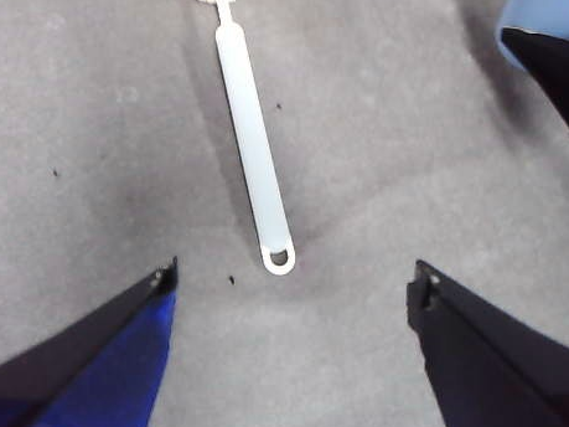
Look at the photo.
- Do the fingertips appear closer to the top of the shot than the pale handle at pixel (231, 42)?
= No
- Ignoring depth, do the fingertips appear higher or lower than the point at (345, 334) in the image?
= Higher
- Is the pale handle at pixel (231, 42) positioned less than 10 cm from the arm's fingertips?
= No
